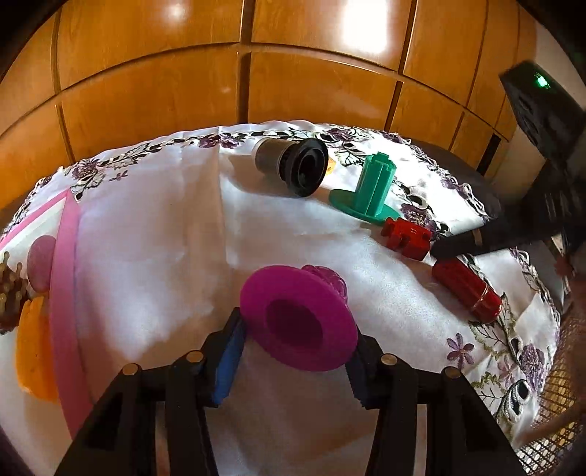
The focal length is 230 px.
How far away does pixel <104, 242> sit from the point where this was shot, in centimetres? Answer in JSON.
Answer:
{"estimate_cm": 13.9}
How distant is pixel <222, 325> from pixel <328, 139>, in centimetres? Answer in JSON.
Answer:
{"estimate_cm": 32.4}
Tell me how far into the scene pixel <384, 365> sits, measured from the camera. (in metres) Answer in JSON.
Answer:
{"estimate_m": 0.071}
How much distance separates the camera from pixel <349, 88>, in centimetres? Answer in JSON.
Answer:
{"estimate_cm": 39.8}
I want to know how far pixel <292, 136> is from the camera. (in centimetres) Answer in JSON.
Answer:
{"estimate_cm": 31.7}
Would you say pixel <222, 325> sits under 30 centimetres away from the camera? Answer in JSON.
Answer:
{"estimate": true}
